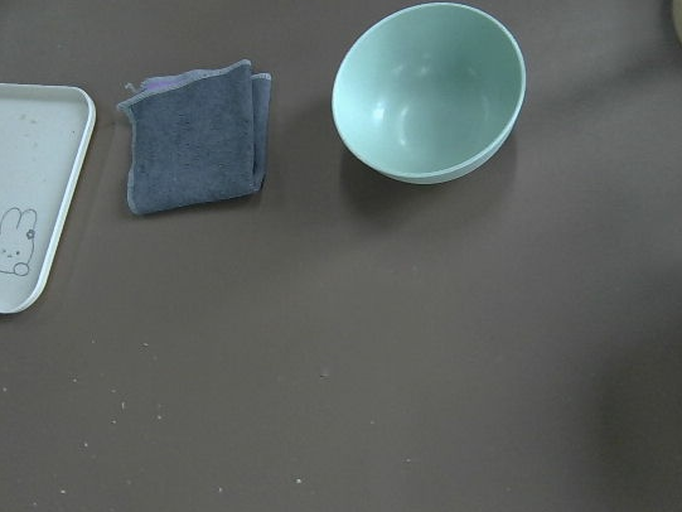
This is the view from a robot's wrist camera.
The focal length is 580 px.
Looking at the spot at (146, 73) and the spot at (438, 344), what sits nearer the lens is the spot at (438, 344).
